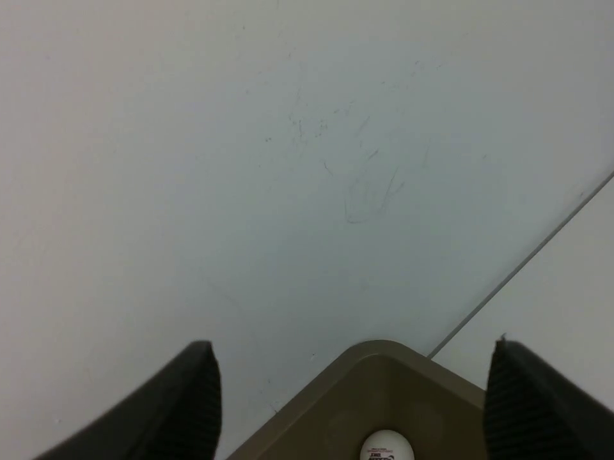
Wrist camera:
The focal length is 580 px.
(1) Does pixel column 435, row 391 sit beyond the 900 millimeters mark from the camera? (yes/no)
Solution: no
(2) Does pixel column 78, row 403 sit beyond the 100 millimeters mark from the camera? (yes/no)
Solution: yes
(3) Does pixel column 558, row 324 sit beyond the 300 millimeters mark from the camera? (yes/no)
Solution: yes
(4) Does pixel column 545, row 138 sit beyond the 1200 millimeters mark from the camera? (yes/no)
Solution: no
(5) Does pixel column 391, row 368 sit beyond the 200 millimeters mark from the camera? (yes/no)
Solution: yes
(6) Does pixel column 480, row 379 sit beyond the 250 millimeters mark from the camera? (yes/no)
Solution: yes
